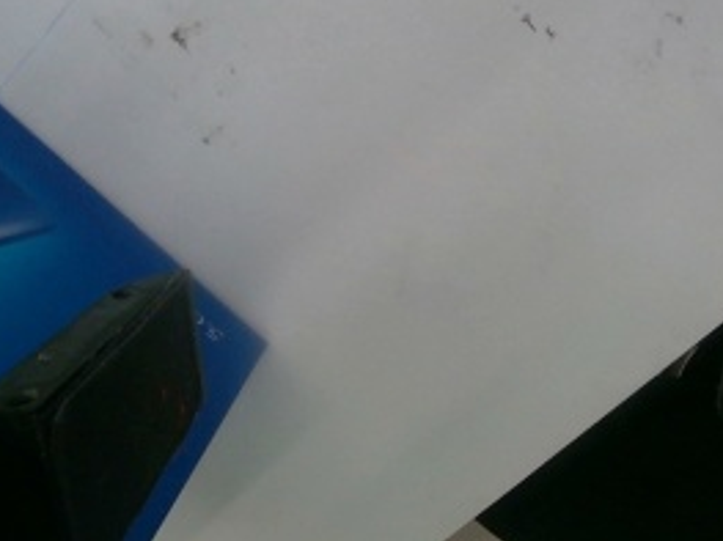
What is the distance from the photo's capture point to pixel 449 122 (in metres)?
0.268

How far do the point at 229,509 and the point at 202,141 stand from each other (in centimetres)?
19.8

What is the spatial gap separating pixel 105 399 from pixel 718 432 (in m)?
0.464

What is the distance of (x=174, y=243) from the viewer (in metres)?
0.286

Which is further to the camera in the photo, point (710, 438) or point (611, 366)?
point (710, 438)

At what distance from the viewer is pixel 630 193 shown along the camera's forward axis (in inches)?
10.85

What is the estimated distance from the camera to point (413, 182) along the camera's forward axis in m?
0.277

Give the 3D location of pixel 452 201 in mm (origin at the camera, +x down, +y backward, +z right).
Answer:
(-32, -279, 43)

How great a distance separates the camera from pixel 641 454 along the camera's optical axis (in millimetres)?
424

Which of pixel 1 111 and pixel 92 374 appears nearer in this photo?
pixel 92 374

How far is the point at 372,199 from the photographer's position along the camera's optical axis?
0.917 feet

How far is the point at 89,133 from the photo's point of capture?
0.271 meters

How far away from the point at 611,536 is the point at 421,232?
30.5 centimetres

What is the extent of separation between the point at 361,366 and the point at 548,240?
0.369ft

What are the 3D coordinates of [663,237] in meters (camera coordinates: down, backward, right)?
(-0.016, -0.280, 0.147)

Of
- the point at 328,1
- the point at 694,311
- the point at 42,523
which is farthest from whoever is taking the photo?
the point at 694,311

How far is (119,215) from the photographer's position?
279 millimetres

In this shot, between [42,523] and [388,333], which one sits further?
[388,333]

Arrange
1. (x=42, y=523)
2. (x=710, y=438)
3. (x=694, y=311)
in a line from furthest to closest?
(x=710, y=438)
(x=694, y=311)
(x=42, y=523)

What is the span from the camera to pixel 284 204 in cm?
28.0

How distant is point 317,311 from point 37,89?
0.519 feet

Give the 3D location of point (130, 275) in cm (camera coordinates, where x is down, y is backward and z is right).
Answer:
(0.2, -25.8, -9.7)

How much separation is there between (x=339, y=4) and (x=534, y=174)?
0.380 ft
